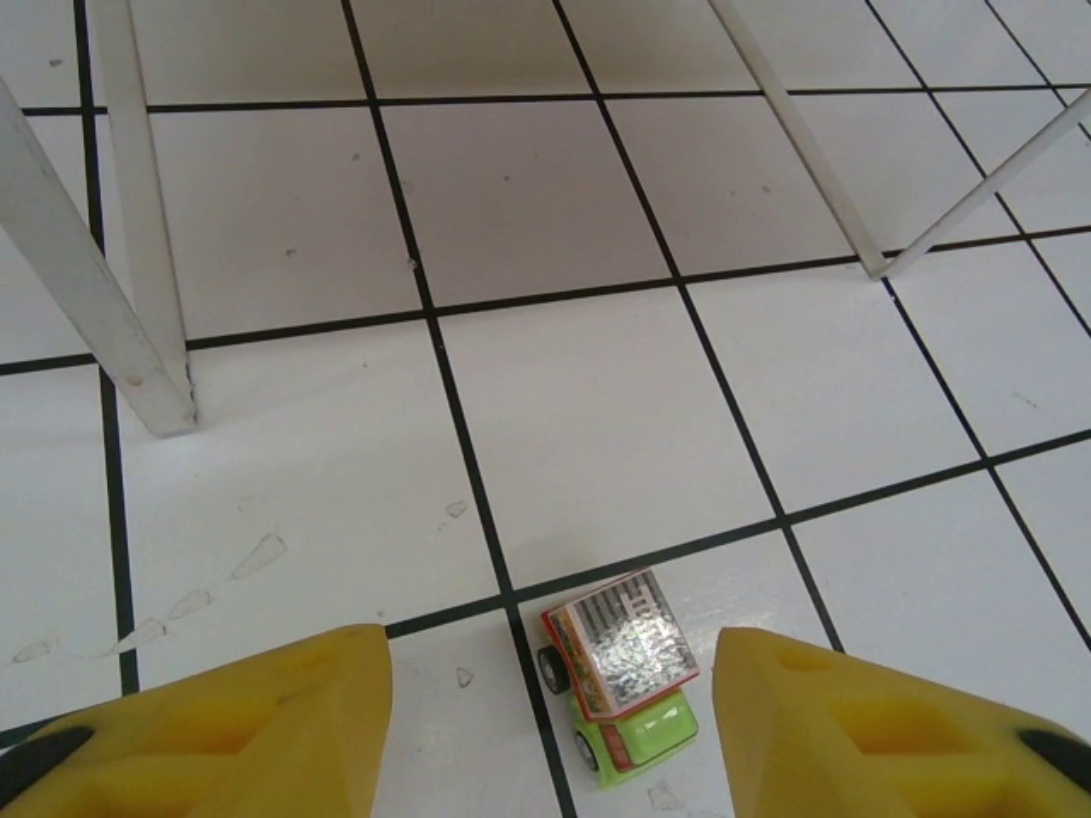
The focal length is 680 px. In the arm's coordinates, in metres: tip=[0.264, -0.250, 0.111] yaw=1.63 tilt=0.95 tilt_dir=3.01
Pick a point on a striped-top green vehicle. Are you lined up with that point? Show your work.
Striped-top green vehicle: at (623, 673)
Going straight down, the gripper lands at: (450, 704)
Gap right in the image ≈ 0.036 m
Gap up in the image ≈ 0.006 m
Image right, in the arm's axes = (cos(yaw), sin(yaw)) = (cos(1.63), sin(1.63)) = (-0.059, 0.998)
Image up, in the arm's axes = (-sin(yaw), cos(yaw)) = (-0.998, -0.059)
Move = gap right × image right + gap up × image up = 0.036 × (-0.059, 0.998) + 0.006 × (-0.998, -0.059) = (-0.008, 0.036) m
Target = tip + move = (0.264, -0.250) + (-0.008, 0.036) = (0.256, -0.214) m
Distance to move = √((-0.008)² + 0.036²) = 0.037 m
Lined up (within 0.02 m)? 0.037 ≥ 0.02, so no
